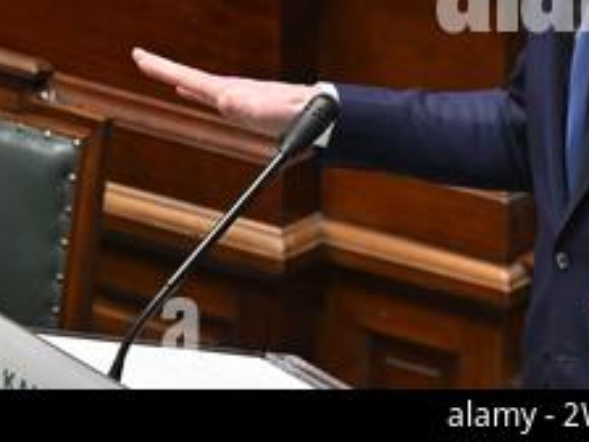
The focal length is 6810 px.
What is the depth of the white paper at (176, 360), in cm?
646.1
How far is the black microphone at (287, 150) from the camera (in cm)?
657.4
